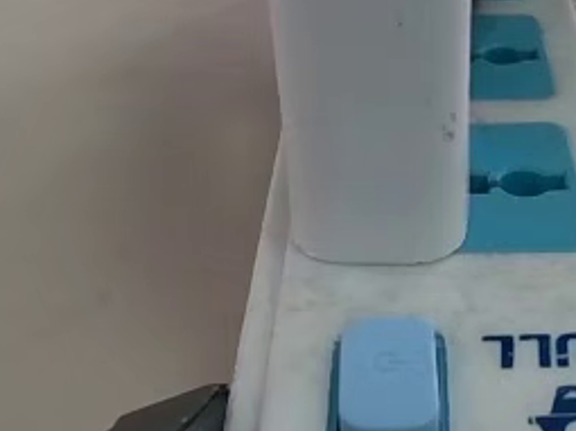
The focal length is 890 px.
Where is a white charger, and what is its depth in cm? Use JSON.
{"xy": [371, 32], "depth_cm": 9.2}
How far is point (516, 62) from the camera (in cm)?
15.9
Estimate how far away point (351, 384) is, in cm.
9.4
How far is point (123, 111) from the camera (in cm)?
19.5
